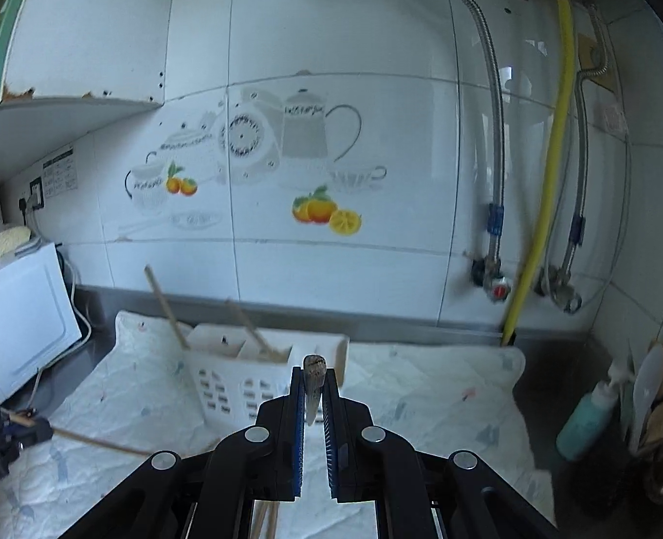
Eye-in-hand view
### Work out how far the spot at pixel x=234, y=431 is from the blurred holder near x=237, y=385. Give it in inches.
approx. 3.7 inches

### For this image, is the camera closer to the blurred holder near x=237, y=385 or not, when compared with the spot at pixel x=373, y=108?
yep

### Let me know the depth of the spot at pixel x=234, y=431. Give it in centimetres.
approx. 34.6 centimetres

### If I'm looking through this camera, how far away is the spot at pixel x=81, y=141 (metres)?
approx. 0.433 metres

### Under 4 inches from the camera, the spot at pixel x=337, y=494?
yep

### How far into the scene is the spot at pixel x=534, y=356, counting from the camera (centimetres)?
approx. 40.8 centimetres

